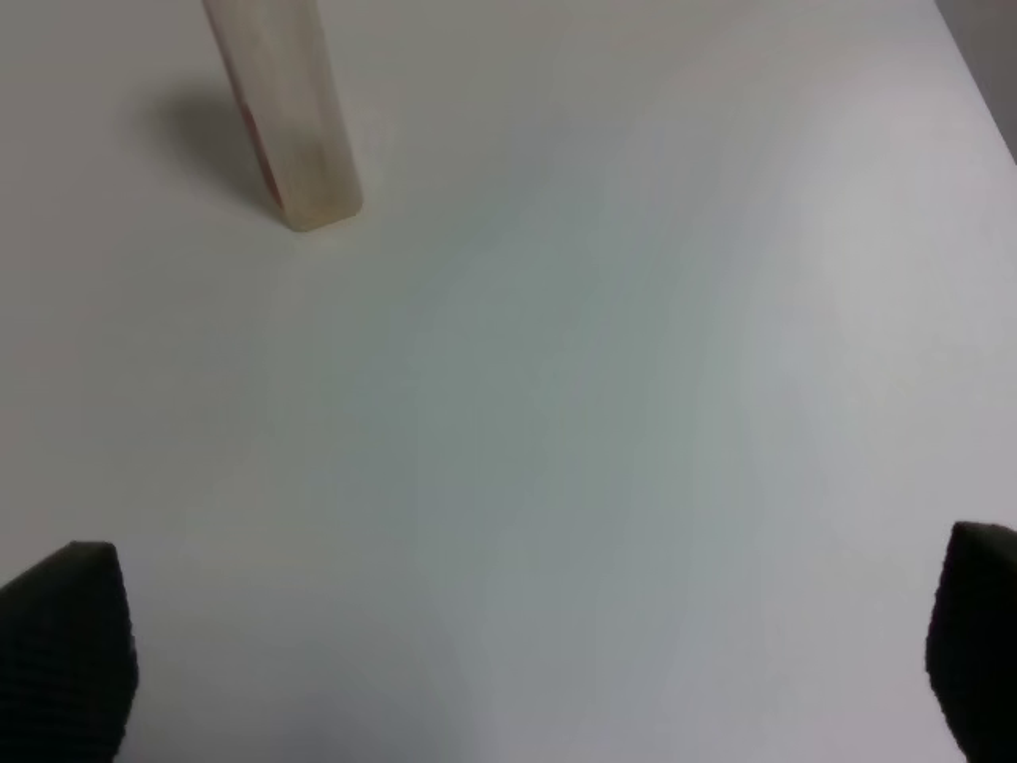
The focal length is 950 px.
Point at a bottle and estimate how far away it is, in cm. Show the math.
Location: (286, 110)
Edge pixels: (243, 120), (335, 89)
Size in the image = √((335 - 243)² + (120 - 89)²) = 97 px
Physical size ≈ 4.5 cm
Distance from the camera = focal length · physical size / size in the image = 950 · 4.5 / 97 = 44.1 cm
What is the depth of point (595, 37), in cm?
63.1
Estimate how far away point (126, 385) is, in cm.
46.7
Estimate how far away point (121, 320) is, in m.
0.49
